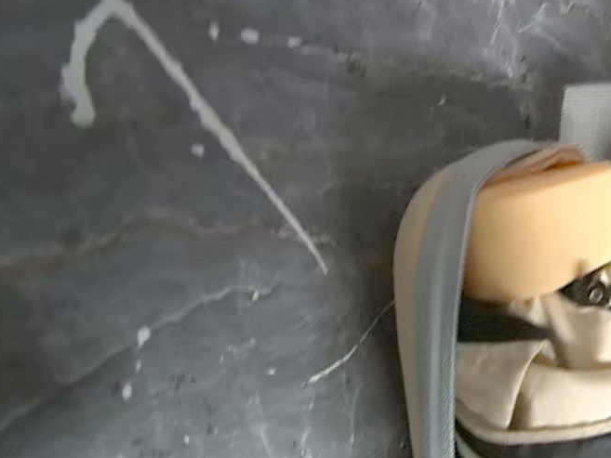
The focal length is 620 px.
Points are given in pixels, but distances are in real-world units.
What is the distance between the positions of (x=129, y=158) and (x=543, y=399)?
92 millimetres

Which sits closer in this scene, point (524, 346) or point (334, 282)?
point (524, 346)

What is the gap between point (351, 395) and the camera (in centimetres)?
15.5

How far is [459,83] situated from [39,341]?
0.359ft

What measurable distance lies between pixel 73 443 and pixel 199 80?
0.221 ft

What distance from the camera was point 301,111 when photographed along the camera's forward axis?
0.481 ft

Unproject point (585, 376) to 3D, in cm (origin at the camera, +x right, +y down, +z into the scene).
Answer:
(5.9, 3.0, 12.3)

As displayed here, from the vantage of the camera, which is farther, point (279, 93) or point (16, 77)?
point (279, 93)

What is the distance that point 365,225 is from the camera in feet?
0.509

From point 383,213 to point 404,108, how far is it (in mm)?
26

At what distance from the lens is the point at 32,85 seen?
4.93 inches

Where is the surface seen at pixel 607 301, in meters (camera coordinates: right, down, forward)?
(0.068, 0.016, 0.130)

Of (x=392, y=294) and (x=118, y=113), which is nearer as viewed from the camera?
(x=118, y=113)

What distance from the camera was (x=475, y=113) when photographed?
0.170 m

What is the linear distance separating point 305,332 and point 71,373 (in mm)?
45

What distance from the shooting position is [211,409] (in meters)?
0.140

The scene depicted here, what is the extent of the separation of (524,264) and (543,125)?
0.071 metres

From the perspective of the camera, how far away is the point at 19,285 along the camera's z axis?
0.412ft

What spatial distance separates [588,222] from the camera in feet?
0.425

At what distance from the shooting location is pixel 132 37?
0.132 m

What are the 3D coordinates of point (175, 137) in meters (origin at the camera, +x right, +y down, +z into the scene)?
(-0.023, -0.017, 0.136)
